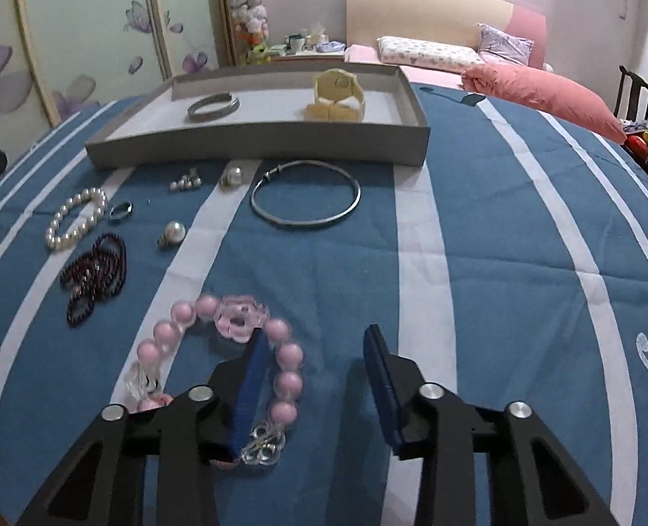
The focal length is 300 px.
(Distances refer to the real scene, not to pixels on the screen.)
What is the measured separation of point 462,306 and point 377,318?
4.5 cm

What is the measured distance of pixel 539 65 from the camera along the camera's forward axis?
143.6cm

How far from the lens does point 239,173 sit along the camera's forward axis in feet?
0.677

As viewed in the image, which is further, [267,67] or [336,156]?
[267,67]

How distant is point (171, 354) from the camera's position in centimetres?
12.8

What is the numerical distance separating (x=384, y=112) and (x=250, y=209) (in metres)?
0.193

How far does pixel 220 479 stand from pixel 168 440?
0.201 ft

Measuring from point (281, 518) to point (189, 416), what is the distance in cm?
6.6

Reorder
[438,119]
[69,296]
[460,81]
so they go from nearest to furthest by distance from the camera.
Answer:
[69,296] → [438,119] → [460,81]

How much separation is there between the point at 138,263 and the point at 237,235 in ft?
0.222

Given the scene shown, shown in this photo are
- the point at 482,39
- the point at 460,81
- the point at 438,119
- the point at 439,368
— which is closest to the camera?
the point at 439,368

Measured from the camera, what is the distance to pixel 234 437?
62mm

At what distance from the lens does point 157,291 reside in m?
0.152

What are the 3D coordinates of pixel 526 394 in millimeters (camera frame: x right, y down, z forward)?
(95, 62, 110)

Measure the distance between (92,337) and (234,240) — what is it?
105 mm

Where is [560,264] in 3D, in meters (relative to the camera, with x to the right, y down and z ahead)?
(0.158, 0.002, 0.158)

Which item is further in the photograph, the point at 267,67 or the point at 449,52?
the point at 449,52

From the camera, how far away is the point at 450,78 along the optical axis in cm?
131.1

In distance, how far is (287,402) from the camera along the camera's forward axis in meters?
0.110

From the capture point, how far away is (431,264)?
160 mm

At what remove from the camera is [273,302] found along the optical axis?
0.147 meters

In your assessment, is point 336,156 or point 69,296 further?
point 336,156

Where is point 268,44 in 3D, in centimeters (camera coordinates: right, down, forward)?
(-39.3, -157.9, 175.8)
